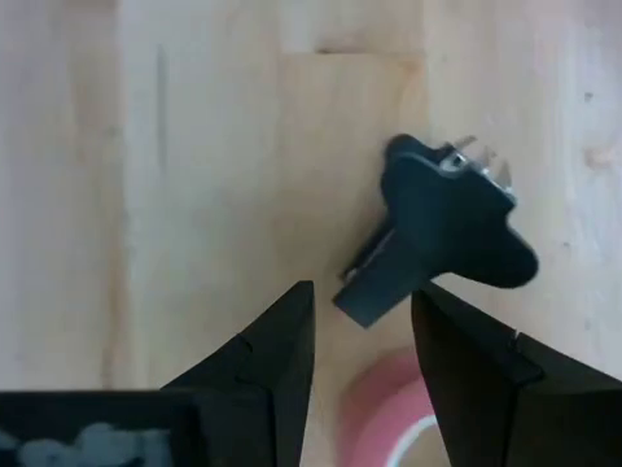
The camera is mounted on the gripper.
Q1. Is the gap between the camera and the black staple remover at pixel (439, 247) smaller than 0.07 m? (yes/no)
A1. no

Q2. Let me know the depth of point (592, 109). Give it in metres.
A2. Point (592, 109) sits about 0.130 m away.

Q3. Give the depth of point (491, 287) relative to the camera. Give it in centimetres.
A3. I'd say 12.8 cm.

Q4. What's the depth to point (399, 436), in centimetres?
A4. Around 12.0 cm.

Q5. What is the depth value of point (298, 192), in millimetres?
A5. That's 125 mm.

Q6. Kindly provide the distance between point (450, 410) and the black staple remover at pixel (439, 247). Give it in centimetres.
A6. Best guess: 5.0 cm.

